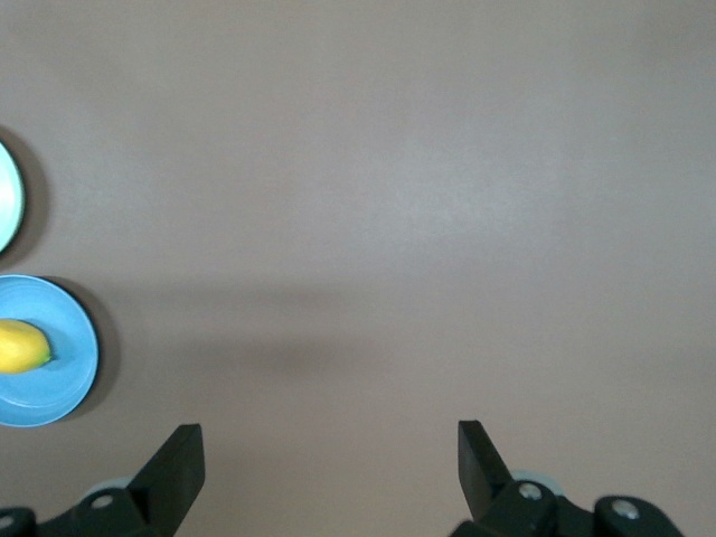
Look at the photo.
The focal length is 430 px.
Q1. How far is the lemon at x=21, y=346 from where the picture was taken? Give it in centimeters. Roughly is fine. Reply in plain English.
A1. In this image, the depth of the lemon at x=21, y=346 is roughly 53 centimeters.

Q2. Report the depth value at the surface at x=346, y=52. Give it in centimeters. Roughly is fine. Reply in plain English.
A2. The distance between the lens and the surface at x=346, y=52 is 53 centimeters.

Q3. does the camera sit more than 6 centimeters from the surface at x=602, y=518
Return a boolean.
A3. True

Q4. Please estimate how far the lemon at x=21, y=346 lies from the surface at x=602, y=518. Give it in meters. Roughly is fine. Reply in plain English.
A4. The distance from the lemon at x=21, y=346 to the surface at x=602, y=518 is 0.64 meters.

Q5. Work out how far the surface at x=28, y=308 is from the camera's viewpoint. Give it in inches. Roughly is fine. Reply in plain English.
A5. From the viewpoint of this photo, the surface at x=28, y=308 is 22 inches away.

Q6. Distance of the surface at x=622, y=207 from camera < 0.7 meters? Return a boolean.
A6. True

